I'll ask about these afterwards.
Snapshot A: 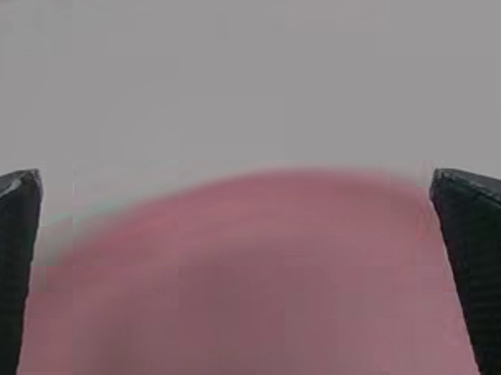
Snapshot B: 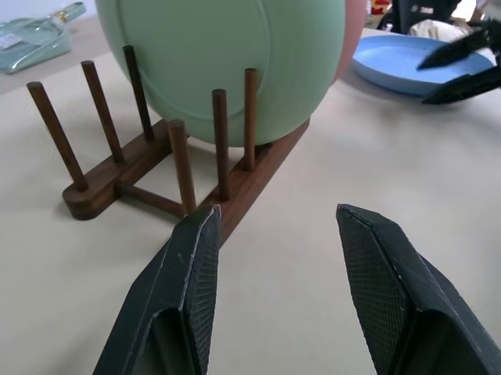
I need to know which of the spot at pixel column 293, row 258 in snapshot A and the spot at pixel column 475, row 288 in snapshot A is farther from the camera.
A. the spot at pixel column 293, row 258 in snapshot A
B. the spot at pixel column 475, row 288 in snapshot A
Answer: A
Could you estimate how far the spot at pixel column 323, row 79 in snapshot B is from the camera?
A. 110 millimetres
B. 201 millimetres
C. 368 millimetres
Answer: B
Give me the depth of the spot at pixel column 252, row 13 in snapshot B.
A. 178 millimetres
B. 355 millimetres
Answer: A
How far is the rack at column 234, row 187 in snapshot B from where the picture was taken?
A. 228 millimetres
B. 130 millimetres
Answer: A
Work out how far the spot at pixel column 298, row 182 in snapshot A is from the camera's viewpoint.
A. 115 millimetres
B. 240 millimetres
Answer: B
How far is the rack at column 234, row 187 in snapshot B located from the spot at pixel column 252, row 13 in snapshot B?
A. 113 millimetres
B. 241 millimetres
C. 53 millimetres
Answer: A
